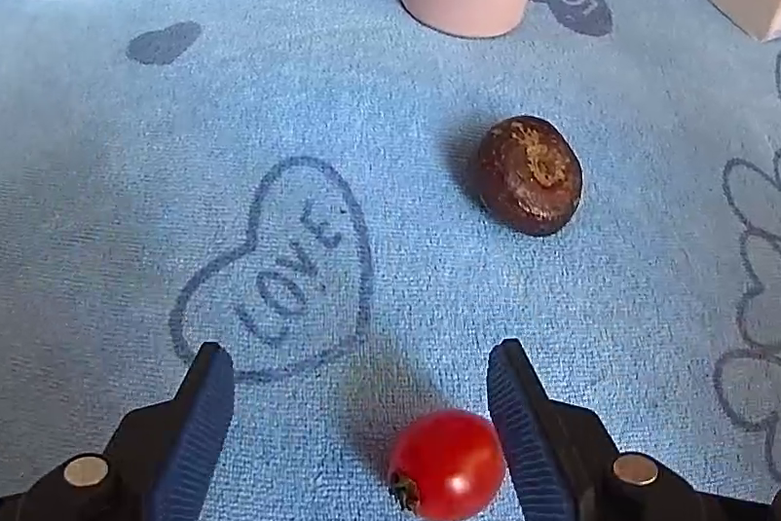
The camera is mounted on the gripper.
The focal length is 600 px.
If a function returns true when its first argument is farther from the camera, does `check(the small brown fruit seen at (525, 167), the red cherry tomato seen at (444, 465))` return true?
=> yes
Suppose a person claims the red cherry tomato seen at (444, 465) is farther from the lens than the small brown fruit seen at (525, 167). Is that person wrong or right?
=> wrong
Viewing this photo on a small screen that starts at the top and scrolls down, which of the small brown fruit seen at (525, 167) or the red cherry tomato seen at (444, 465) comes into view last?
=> the red cherry tomato
